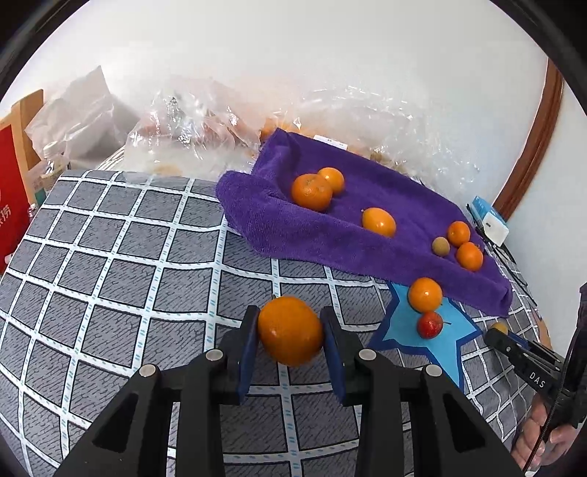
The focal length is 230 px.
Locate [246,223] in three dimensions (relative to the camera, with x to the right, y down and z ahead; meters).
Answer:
(-0.030, -0.022, 0.153)

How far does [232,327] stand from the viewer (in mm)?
124

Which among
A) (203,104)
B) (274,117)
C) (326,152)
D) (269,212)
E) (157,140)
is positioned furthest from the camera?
(274,117)

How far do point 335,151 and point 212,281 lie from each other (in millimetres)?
268

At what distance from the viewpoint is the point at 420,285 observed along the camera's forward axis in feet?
0.55

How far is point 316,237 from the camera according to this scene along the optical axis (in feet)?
0.54

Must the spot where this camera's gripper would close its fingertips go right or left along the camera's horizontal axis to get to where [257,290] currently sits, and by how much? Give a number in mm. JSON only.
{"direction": "left", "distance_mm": 21}

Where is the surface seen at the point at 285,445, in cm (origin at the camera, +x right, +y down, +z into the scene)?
(-0.3, 9.6, 8.3)

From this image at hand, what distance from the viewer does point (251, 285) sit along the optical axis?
5.90 inches

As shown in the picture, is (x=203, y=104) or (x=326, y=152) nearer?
(x=203, y=104)

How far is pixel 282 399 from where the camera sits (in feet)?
0.34

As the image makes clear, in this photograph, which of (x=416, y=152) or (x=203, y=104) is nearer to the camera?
(x=203, y=104)

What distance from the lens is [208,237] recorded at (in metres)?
0.17

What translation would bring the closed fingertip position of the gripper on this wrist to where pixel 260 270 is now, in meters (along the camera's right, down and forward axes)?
(-0.021, -0.023, 0.030)

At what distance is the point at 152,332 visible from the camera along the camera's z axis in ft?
0.35

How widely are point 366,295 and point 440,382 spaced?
11.5 cm

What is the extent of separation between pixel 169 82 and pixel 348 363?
0.54 metres

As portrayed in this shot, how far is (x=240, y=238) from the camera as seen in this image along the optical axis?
173 mm

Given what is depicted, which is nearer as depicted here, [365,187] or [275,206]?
[275,206]

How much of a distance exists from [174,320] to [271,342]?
0.205ft

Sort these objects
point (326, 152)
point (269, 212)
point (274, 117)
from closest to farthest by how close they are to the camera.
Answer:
point (269, 212), point (326, 152), point (274, 117)

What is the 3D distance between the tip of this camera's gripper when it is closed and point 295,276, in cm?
4.2

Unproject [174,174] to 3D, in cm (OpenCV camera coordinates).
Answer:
(-12.2, -8.4, 20.4)

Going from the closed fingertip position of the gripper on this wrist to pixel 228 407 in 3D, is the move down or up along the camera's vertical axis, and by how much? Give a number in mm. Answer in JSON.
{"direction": "down", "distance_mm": 42}

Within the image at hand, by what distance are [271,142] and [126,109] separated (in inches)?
16.49

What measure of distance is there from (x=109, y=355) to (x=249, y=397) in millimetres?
84

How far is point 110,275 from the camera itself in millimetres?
119
